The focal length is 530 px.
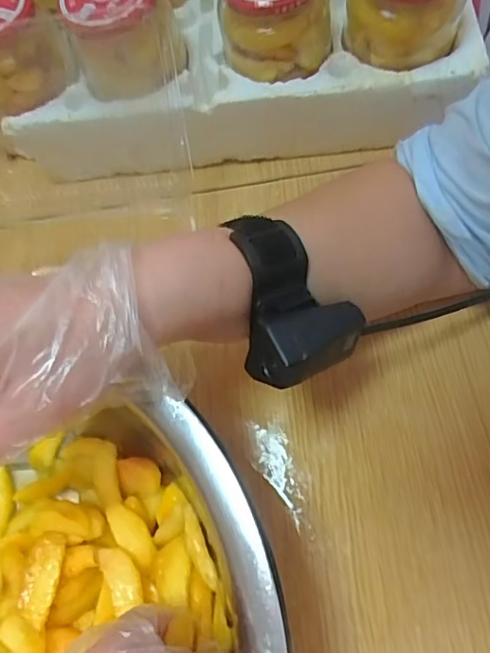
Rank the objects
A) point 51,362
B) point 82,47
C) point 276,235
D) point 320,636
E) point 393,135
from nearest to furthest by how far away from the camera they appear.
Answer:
point 51,362 → point 276,235 → point 320,636 → point 82,47 → point 393,135

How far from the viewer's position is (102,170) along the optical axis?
1.526ft

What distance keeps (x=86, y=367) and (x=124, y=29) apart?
245 mm

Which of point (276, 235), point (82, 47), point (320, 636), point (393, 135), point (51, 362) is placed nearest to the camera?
point (51, 362)

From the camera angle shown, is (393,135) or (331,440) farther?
(393,135)

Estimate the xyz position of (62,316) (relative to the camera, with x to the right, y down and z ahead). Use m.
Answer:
(-0.080, -0.005, 0.234)

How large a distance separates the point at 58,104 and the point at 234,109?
0.14 metres

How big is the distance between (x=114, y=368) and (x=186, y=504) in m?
0.12

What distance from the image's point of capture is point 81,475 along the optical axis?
14.66 inches

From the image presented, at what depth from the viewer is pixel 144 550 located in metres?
0.33

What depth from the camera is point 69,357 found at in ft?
0.77

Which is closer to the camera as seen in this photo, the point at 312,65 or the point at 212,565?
the point at 212,565

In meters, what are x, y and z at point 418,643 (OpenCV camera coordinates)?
(0.104, 0.190, 0.324)

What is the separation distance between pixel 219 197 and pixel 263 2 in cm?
15.6

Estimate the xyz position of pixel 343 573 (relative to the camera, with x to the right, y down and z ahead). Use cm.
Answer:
(6.2, 15.5, 33.9)

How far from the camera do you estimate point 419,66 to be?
380 mm

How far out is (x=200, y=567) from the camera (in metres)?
0.30

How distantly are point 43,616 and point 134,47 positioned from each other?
0.38 m

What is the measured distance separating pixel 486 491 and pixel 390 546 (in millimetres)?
72

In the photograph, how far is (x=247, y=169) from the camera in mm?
462

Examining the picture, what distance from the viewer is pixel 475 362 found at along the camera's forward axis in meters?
0.37

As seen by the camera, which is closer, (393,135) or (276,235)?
(276,235)

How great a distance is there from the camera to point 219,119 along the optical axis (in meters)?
0.41
